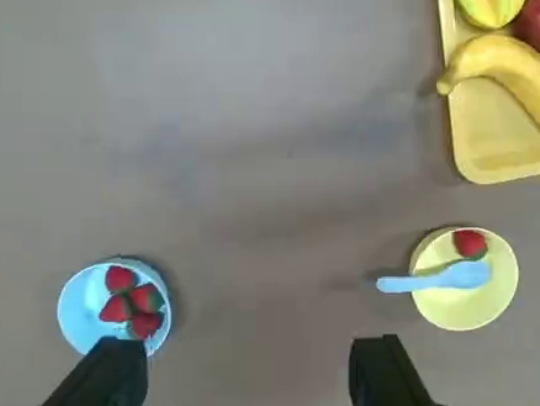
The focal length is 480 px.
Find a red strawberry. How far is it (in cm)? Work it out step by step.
Position in the image: (469, 241)
Edge pixels: (455, 244), (486, 244)
Size in pixels = 486 - 455 = 31 px
True size ≈ 3.3 cm
Depth = focal length · true size / size in pixels = 480 · 3.3 / 31 = 51.1 cm
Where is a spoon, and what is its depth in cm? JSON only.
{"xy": [464, 274], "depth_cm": 53.6}
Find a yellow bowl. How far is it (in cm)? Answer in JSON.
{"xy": [453, 309], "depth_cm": 54.5}
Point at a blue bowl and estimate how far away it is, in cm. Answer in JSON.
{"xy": [85, 295], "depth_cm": 53.9}
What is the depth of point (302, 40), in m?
0.502
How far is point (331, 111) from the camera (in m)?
0.520
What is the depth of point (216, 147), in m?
0.523
